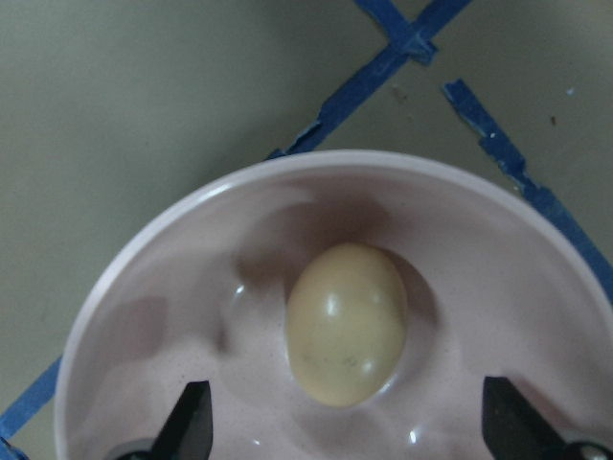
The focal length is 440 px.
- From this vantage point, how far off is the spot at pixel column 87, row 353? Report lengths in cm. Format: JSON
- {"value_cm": 12.7}
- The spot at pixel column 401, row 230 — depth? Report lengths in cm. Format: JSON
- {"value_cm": 15.9}
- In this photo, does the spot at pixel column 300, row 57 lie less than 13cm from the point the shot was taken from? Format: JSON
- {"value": false}
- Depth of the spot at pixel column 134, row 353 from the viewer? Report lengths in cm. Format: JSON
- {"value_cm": 14.6}
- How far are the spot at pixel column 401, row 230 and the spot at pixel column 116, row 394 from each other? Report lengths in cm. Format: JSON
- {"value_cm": 10.9}
